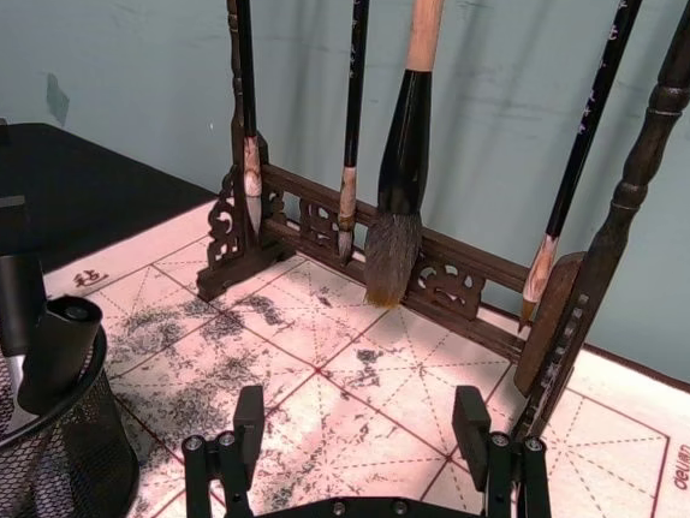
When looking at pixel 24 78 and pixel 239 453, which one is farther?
pixel 24 78

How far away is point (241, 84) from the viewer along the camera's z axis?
319 millimetres

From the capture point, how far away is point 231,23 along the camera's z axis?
30.4 centimetres

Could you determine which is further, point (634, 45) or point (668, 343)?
point (668, 343)

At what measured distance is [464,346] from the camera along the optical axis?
357 millimetres

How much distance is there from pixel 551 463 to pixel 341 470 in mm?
123

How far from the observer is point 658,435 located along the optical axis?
0.975 feet

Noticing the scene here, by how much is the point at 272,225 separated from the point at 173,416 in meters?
0.156

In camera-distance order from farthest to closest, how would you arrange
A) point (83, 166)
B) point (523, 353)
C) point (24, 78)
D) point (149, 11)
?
point (24, 78) > point (83, 166) > point (149, 11) > point (523, 353)

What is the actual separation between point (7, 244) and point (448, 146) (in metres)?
0.419

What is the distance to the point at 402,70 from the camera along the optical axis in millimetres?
368

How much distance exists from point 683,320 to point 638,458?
101 millimetres

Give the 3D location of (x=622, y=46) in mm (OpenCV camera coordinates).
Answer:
(104, -80, 176)

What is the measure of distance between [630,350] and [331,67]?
0.325 m

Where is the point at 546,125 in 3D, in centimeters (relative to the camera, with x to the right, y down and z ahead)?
(13.9, -9.2, 32.6)

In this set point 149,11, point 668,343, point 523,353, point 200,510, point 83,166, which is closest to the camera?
point 200,510

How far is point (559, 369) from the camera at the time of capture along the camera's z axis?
0.245m

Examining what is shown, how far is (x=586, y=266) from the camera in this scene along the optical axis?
0.225 meters

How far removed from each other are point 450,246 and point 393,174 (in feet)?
0.186

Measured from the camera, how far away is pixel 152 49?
1.735 feet

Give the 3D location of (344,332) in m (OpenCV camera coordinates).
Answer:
(-0.001, 0.056, 0.365)

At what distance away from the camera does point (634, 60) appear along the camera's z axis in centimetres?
28.3

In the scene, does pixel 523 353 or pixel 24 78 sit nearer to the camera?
pixel 523 353
